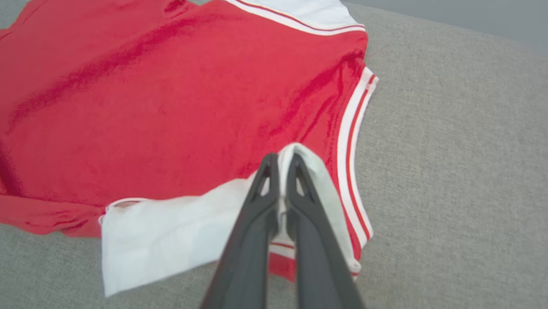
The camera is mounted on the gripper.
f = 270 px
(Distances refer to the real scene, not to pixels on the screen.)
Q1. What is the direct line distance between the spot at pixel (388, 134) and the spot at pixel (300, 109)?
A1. 8.1 centimetres

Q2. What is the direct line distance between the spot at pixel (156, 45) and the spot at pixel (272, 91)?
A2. 12.9 centimetres

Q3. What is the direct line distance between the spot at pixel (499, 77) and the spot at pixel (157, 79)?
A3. 34.2 centimetres

